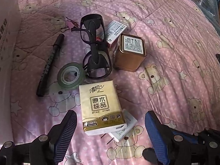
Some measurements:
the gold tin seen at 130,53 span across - 0.049m.
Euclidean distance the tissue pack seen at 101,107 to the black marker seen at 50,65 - 0.119m.
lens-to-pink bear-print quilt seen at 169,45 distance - 0.309m.
